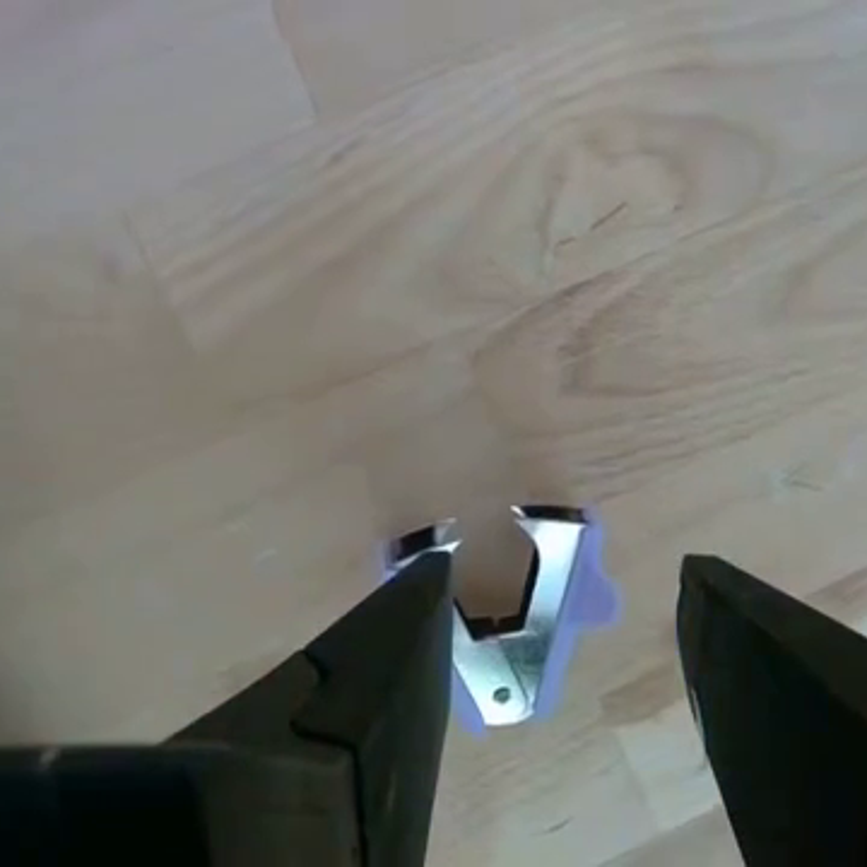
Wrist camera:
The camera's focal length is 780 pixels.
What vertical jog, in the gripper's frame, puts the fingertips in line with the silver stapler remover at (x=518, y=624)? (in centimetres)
down by 3.8

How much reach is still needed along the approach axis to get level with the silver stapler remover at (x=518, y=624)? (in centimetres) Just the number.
4.6

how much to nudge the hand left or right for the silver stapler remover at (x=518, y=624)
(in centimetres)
left by 0.4

